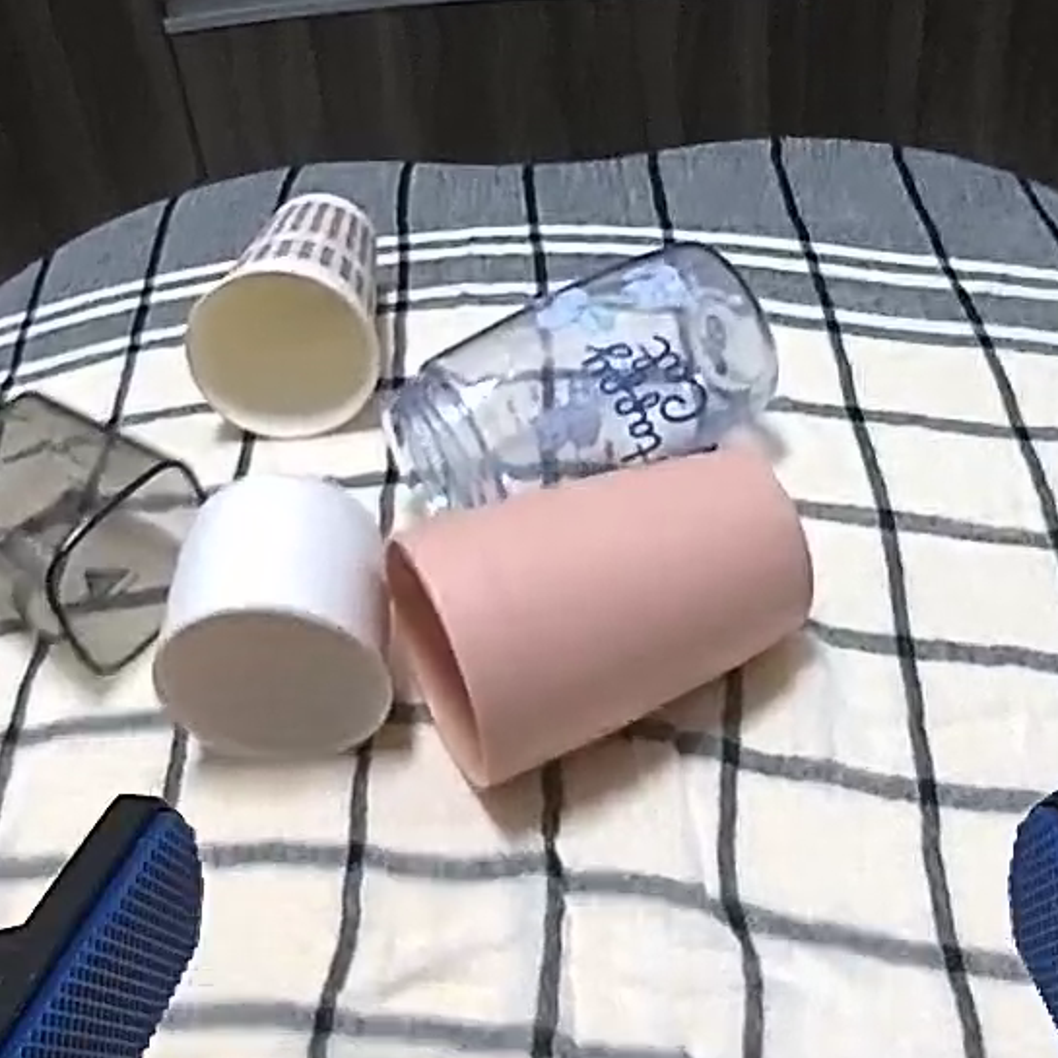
Which direction, right or left, in the image should the white cup at (278, 622) be carried to place it onto the pink cup at (548, 622)?
right
Which horizontal direction in the image must a gripper holding the white cup at (278, 622) go to deliver it to the pink cup at (548, 622), left or right?
right
